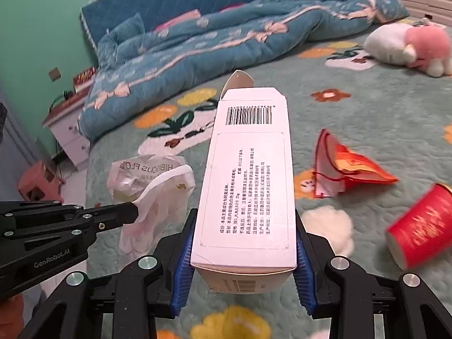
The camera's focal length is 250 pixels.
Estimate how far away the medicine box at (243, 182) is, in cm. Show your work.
True size ≈ 4.3 cm
Edges: (203, 182), (292, 182)
Size in the image = 292 - 203 = 89 px
Distance from the camera = focal length × true size / size in the image = 250 × 4.3 / 89 = 12.1 cm
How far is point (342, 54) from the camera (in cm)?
72.2
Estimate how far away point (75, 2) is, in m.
1.29
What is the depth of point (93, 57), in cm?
158.3
